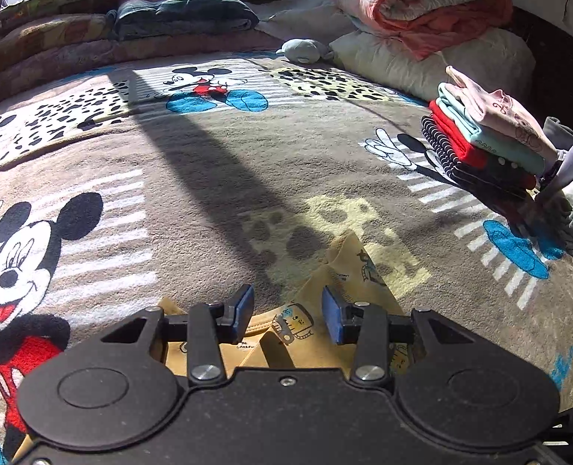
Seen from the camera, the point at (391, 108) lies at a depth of 55.1 cm.
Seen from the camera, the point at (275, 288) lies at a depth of 19.8 cm.
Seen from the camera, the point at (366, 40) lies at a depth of 72.4 cm.
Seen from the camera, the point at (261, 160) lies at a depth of 31.0 cm.
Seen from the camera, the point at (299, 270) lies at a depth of 21.4 cm.
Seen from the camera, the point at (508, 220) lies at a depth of 32.3 cm.
